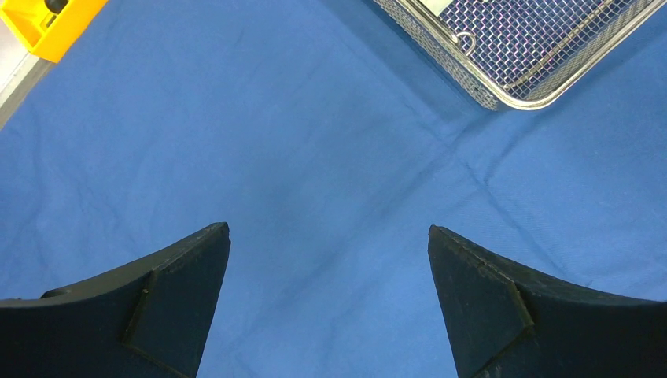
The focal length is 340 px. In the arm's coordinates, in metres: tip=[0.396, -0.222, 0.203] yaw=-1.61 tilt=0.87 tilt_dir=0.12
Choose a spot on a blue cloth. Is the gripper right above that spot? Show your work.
Blue cloth: at (256, 114)
Going straight down, the gripper lands at: (363, 207)
Error right in the picture ~ -0.107 m
Error up in the picture ~ 0.091 m
Picture right, in the arm's axes = (cos(yaw), sin(yaw)) = (cos(-1.61), sin(-1.61)) = (-0.039, -0.999)
Picture up, in the arm's axes = (-sin(yaw), cos(yaw)) = (0.999, -0.039)
Move = error right * picture right + error up * picture up = -0.107 * (-0.039, -0.999) + 0.091 * (0.999, -0.039) = (0.095, 0.103) m
New position = tip + move = (0.396, -0.222) + (0.095, 0.103) = (0.491, -0.119) m
Length of the move = sqrt(0.095**2 + 0.103**2) = 0.140 m
Lined up (within 0.02 m)? 0.140 >= 0.02, so no
